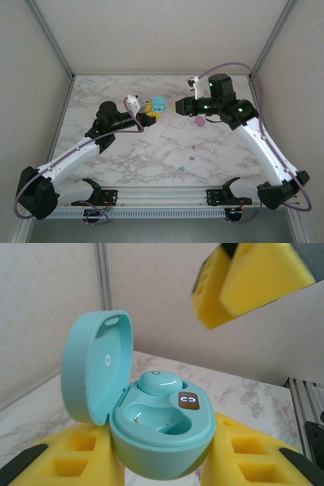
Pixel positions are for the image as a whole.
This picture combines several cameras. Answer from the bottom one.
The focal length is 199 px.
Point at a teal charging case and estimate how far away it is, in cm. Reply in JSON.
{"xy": [162, 445], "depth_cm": 5.7}
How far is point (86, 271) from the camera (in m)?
0.71
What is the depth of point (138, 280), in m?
0.74
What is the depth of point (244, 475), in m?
0.06
